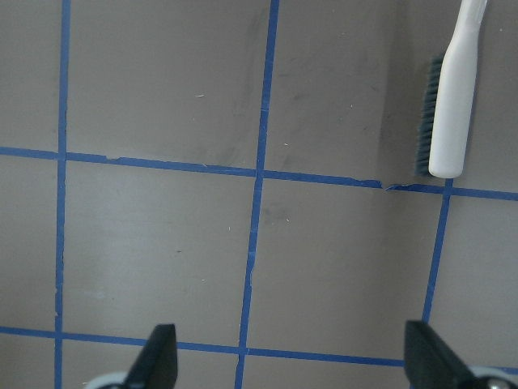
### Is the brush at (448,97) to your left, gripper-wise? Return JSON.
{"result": false}

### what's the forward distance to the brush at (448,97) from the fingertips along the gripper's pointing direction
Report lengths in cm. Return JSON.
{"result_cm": 25.9}

